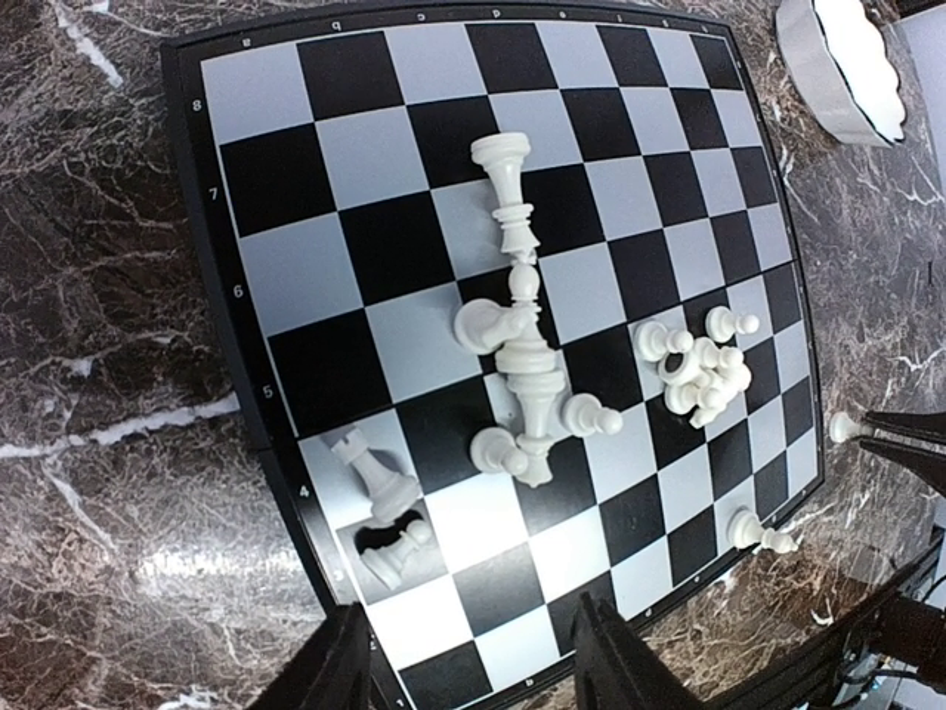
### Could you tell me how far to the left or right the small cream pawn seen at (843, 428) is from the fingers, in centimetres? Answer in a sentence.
The side offset from the fingertips to the small cream pawn seen at (843, 428) works out to 18.6 cm to the right.

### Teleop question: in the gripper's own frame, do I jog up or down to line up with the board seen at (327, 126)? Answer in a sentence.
In the tool frame, the vertical direction toward the board seen at (327, 126) is up.

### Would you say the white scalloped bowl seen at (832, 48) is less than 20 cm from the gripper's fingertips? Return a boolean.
False

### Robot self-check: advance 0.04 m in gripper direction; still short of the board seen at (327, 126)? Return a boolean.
True

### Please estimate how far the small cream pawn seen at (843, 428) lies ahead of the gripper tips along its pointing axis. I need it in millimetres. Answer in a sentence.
Looking down the gripper's axis, the fingertips are behind the small cream pawn seen at (843, 428) by 107 mm.

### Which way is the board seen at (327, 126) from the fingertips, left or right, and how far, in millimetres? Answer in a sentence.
I need to move sideways to line up with the board seen at (327, 126), and the move is 46 mm to the left.

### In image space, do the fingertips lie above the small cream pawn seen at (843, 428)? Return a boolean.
False.

